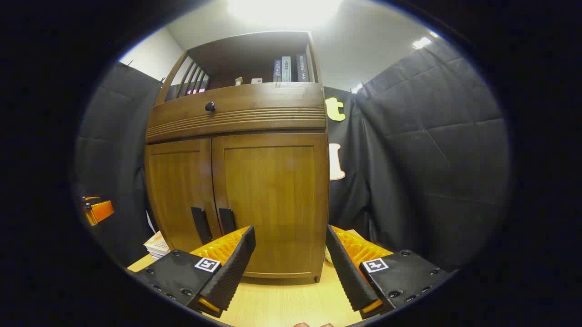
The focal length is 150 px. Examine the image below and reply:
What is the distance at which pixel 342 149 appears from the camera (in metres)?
1.16

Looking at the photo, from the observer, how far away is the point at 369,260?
7.2 cm

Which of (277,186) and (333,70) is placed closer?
(277,186)

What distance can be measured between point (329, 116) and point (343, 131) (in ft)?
0.60

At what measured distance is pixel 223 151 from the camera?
12.31 inches

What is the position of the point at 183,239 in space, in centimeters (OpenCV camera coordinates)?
(-35.2, 26.6, 31.8)

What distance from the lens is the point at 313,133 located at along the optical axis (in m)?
0.32

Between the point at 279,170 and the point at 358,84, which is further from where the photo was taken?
the point at 358,84

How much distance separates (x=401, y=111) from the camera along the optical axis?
0.66 m

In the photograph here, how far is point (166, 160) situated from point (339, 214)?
120.7 cm

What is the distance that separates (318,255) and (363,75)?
5.353 ft

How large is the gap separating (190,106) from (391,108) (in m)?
1.08

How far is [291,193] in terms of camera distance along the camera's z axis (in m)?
0.32

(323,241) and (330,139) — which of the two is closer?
(323,241)

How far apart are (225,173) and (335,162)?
0.97 m

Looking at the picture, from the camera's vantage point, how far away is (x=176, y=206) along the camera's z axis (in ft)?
1.02

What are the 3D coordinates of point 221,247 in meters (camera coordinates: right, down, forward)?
(-0.059, 0.076, 0.093)

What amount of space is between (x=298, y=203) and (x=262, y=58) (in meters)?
0.72

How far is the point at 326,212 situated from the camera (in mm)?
328

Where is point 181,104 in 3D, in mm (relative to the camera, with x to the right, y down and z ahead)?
(-332, -214, 305)

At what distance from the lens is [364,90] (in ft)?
3.32
